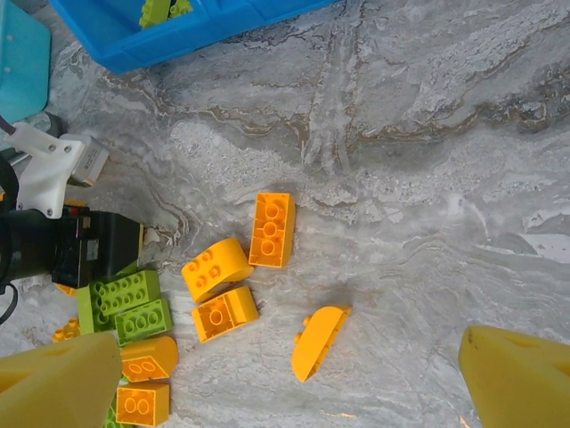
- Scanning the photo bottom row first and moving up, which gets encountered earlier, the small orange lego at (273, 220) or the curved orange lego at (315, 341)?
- The curved orange lego
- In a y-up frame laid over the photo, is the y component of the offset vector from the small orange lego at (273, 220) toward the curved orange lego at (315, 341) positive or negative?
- Negative
